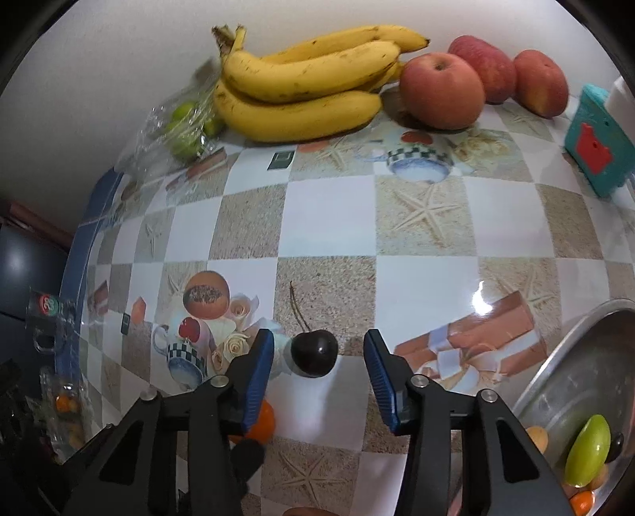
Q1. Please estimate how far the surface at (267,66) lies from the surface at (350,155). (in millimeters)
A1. 112mm.

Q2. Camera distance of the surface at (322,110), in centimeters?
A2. 16.5cm.

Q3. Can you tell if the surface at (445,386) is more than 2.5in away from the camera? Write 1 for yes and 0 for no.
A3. 1

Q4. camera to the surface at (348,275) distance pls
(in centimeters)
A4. 15.0cm.

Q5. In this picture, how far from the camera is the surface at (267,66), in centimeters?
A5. 15.0cm.

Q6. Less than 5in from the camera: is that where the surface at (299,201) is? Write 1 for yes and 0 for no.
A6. 0

